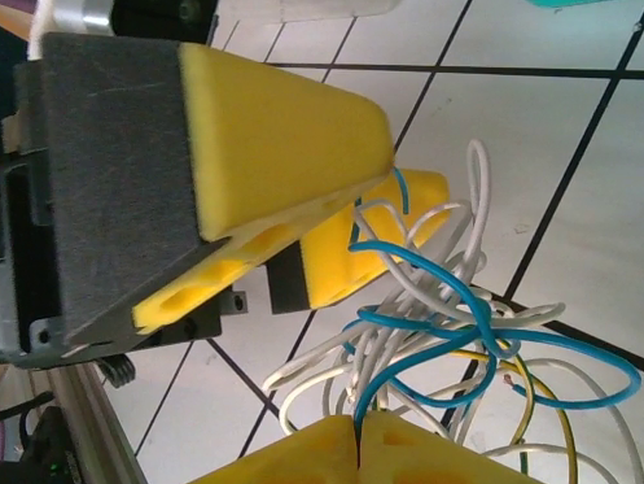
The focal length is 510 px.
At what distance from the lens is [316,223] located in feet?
0.349

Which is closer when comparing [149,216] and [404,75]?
[149,216]

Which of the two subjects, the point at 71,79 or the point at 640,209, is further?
the point at 640,209

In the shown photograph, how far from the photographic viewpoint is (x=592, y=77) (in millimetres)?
203

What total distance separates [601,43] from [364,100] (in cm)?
16.2

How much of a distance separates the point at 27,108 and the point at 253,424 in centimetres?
21.3

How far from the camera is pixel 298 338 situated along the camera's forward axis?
0.902 ft

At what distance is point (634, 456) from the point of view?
14.1 centimetres

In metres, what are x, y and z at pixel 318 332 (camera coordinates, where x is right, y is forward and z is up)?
(-0.002, 0.265, -0.047)

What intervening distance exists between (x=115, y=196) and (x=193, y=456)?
25.7 cm

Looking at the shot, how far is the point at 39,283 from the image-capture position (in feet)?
0.366

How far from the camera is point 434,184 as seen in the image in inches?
6.75

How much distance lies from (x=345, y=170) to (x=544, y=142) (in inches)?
5.85

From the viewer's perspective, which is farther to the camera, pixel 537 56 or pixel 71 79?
pixel 537 56

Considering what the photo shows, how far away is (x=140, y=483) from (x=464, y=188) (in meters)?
0.280

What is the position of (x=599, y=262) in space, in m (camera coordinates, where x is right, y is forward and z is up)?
(0.097, 0.174, -0.007)

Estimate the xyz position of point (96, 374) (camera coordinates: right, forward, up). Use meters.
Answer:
(-0.195, 0.448, -0.115)

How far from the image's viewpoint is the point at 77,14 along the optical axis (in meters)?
0.147

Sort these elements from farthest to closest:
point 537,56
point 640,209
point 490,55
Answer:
point 490,55 > point 537,56 > point 640,209

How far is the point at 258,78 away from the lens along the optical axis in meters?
0.088

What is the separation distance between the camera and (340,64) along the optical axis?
0.346 metres

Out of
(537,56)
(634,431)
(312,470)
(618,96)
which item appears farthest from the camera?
(537,56)
